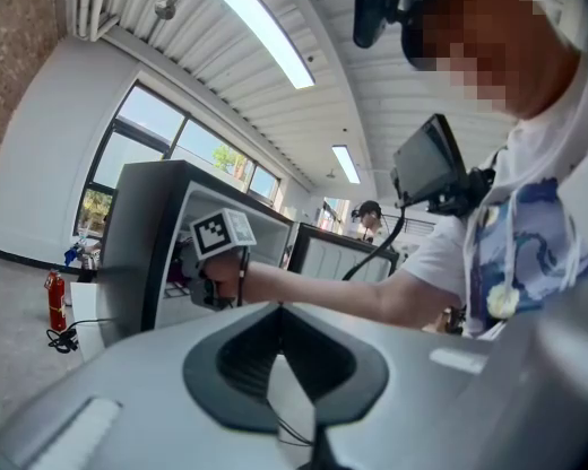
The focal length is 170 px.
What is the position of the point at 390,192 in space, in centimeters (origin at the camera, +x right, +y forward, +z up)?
(225.4, 365.0, 94.8)

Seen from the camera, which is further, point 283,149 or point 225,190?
point 283,149

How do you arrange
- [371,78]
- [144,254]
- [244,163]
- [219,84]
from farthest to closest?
[244,163]
[219,84]
[371,78]
[144,254]

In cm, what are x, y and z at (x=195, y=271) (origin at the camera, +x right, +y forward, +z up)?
(-14.9, 23.2, -5.8)

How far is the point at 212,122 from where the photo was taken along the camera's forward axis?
2.16 m

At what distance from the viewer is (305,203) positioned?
4.54 meters

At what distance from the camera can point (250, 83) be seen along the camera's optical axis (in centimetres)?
157.2

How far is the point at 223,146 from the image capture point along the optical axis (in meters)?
2.66

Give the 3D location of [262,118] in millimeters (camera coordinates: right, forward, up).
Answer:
(-458, 2279, 1827)

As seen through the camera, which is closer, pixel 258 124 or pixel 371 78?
pixel 371 78

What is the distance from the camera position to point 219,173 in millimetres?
2778

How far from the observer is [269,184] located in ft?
12.63

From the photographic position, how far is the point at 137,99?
1269 mm

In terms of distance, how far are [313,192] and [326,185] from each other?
39.2cm

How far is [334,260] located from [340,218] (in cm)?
383.4

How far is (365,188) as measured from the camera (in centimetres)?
381.6

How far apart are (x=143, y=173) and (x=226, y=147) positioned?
10.109ft

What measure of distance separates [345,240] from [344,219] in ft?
12.49

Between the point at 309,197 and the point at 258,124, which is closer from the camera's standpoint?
the point at 258,124

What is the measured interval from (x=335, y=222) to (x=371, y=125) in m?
2.57

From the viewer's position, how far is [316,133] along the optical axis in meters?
2.41

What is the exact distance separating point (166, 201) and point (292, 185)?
159.08 inches

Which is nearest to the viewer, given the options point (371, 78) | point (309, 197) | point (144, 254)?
point (144, 254)
